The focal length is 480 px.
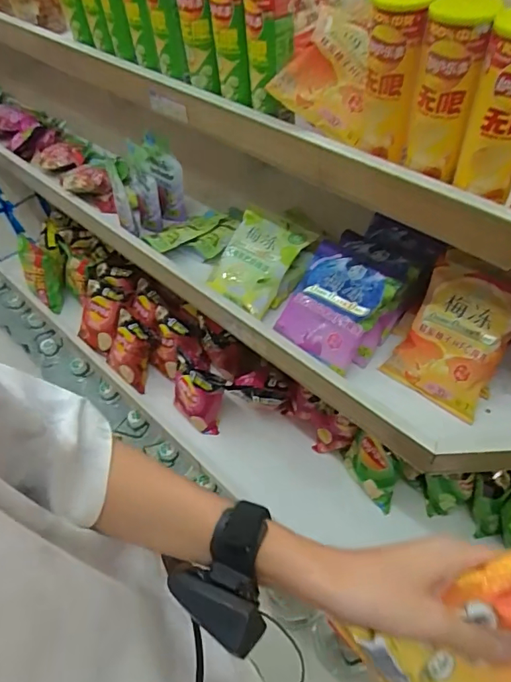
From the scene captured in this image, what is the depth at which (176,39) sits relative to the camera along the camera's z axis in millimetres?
764

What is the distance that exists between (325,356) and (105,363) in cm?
76.2

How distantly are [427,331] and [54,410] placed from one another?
589mm

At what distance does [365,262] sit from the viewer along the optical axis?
2.696ft

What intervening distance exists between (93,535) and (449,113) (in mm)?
551

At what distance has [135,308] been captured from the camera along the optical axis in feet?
4.281

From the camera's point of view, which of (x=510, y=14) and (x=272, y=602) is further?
(x=272, y=602)

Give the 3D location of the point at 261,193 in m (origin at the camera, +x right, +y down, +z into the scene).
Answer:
(0.015, -0.355, 1.149)

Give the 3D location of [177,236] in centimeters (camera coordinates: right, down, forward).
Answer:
(-16.8, -22.3, 102.3)

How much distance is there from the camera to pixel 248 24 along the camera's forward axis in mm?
644

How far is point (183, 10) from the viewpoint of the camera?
706 mm

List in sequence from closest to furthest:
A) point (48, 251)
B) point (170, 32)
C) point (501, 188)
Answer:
point (501, 188), point (170, 32), point (48, 251)

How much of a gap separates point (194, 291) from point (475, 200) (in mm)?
534

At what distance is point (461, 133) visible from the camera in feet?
1.738

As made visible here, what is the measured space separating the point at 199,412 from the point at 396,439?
0.567m

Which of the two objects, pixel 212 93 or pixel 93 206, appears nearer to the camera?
pixel 212 93

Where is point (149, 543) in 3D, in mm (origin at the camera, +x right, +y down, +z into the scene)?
(-82, 158, 373)

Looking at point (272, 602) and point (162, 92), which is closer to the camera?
point (162, 92)

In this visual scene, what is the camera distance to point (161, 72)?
0.841 metres

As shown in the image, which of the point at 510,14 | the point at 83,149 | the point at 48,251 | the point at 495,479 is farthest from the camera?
the point at 48,251

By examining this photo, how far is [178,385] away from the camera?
115.8 centimetres

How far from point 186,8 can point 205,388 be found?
28.24 inches

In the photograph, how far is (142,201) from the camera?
103.8cm
